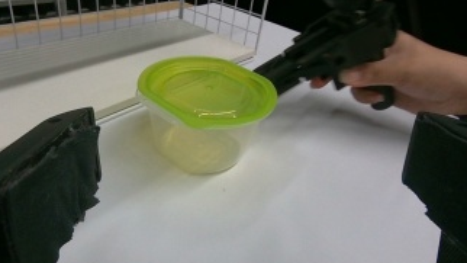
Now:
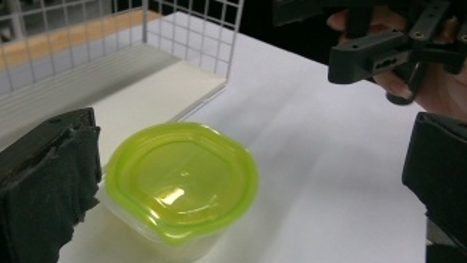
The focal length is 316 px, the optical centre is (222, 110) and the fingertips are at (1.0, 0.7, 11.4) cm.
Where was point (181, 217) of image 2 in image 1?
[204, 115]
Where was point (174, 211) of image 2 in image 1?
[198, 112]
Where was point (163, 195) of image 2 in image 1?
[189, 101]
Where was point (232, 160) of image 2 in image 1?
[253, 87]
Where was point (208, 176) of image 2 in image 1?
[230, 95]
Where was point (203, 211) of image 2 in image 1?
[224, 115]
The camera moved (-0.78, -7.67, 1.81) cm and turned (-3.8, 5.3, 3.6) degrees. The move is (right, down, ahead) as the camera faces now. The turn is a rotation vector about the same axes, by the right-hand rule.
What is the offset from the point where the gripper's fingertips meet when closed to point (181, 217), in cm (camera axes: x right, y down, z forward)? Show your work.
Same point in image 1: (204, 115)
Lens distortion: small
Without the rotation = (204, 115) rotated by (3.8, -5.3, -3.6) degrees = (174, 96)
Shift in y = 96 - 217 = -121 px
Pixels from centre = 96 - 110 = -14 px
Depth = (focal length * move down - pixels from centre * move ahead) / shift = (316 * (-7.67) - (-14) * 1.81) / (-121) = (-2423.72 - (-25.34)) / (-121) = -2398.38 / (-121) = 19.8 cm
Right of the camera = (x - centre x) * depth / focal length = (181 - 222) * 19.8 / 316 = -2.6 cm
Down from the camera = (y - centre y) * depth / focal length = (217 - 110) * 19.8 / 316 = 6.7 cm
Offset = (right, down, depth) - fingertips = (-2.6, 6.7, 19.8) - (1.0, 0.7, 11.4) = (-3.6, 6.0, 8.4) cm
Is that point where the fingertips would close? no
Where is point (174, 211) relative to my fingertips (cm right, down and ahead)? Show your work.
Same point in image 1: (198, 112)
Lens distortion: small
Without the rotation = (198, 112) rotated by (3.8, -5.3, -3.6) degrees = (168, 93)
Shift in y = 93 - 211 = -118 px
Pixels from centre = 93 - 110 = -17 px
Depth = (focal length * move down - pixels from centre * move ahead) / shift = (316 * (-7.67) - (-17) * 1.81) / (-118) = (-2423.72 - (-30.77)) / (-118) = -2392.95 / (-118) = 20.3 cm
Right of the camera = (x - centre x) * depth / focal length = (174 - 222) * 20.3 / 316 = -3.1 cm
Down from the camera = (y - centre y) * depth / focal length = (211 - 110) * 20.3 / 316 = 6.5 cm
Offset = (right, down, depth) - fingertips = (-3.1, 6.5, 20.3) - (1.0, 0.7, 11.4) = (-4.1, 5.8, 8.9) cm
Is that point where the fingertips would close? no
